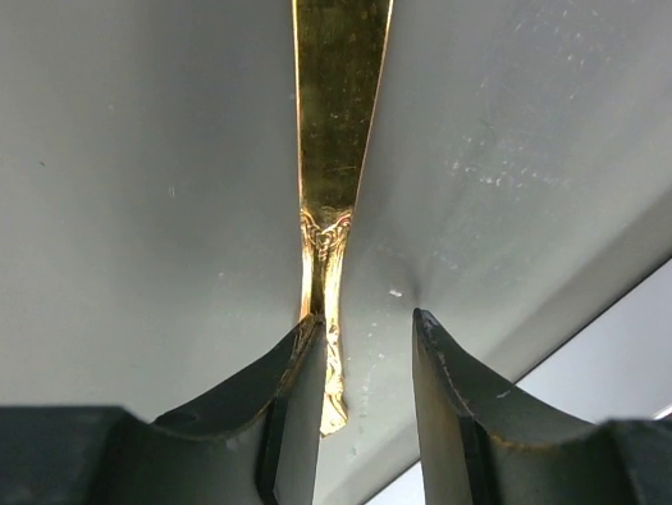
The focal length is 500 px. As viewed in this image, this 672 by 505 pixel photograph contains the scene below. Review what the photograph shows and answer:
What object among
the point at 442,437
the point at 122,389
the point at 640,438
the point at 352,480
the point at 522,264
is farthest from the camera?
the point at 352,480

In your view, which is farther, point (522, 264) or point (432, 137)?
point (522, 264)

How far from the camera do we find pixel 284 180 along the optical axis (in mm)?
124

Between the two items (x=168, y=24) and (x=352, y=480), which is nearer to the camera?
(x=168, y=24)

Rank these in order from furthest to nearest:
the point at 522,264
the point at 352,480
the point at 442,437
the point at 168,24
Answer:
the point at 352,480 > the point at 522,264 > the point at 168,24 > the point at 442,437

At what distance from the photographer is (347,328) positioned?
0.159m

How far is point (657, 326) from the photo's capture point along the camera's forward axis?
0.434 feet

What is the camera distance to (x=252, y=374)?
9.5 cm

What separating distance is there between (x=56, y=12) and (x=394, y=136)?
7.3 centimetres

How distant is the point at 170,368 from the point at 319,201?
3.50 inches

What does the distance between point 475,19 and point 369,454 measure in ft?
0.570

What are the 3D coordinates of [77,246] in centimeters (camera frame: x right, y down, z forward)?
(-7.1, -0.2, 14.0)

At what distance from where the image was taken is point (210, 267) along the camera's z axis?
14.4cm

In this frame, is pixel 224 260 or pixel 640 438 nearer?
pixel 640 438

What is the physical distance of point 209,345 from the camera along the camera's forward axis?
6.55 inches

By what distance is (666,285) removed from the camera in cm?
13.5

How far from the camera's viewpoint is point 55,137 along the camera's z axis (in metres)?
0.119

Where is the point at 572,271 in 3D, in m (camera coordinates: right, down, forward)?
(0.069, 0.005, 0.141)

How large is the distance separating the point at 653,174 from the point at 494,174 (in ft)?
0.131

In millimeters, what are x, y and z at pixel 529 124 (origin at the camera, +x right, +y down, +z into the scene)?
(45, -29, 113)

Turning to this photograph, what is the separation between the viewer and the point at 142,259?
0.142m

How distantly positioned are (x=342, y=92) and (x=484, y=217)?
1.97 inches

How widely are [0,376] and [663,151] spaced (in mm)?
219
